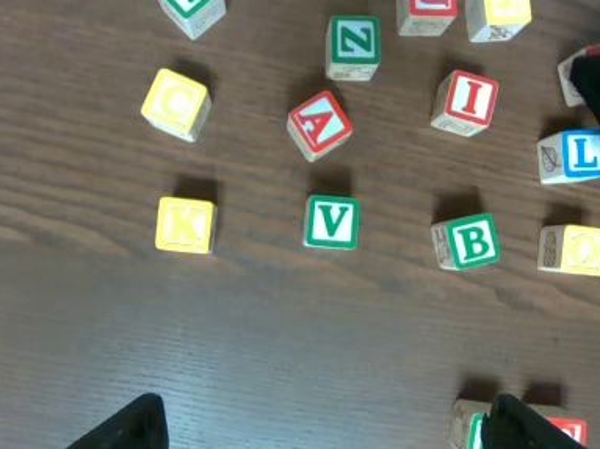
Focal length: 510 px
[INFO] breadth of the green-faced cube at [351, 39] (centimeters): 3.2
[INFO] depth of the wooden block at [177, 102] (centimeters): 29.3
[INFO] the green-faced cube at [351, 39] z distance from camera (centimeters): 30.6
